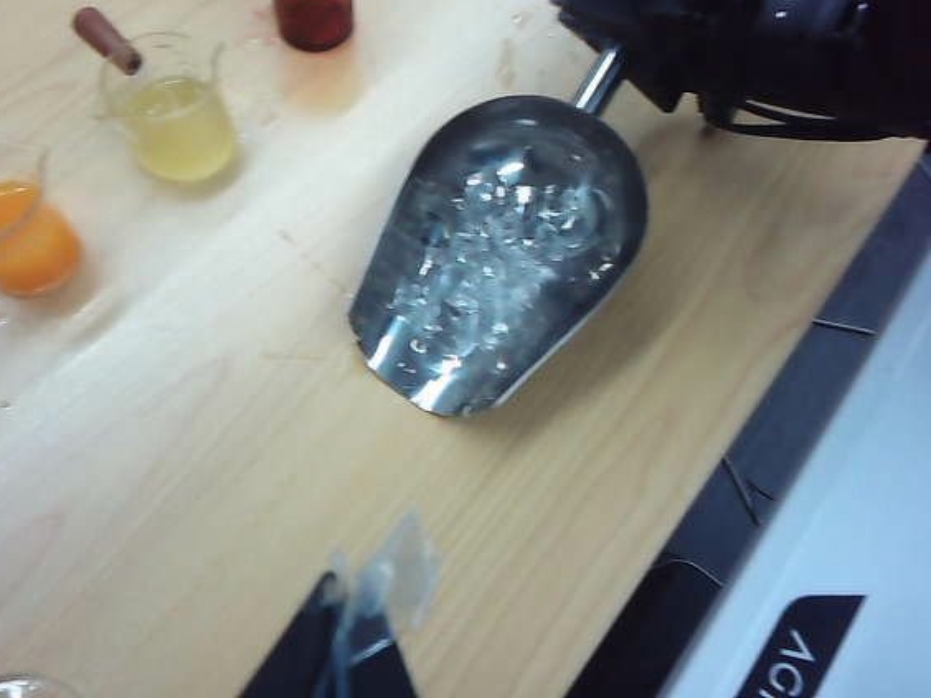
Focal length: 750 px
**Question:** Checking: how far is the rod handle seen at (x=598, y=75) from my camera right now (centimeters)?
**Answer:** 39.2

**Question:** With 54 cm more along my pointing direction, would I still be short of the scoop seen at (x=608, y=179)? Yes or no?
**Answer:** No

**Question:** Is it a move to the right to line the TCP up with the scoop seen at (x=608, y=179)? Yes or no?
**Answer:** Yes

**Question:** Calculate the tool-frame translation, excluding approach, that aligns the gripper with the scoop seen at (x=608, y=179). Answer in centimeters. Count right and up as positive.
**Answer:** [10.1, -4.6]

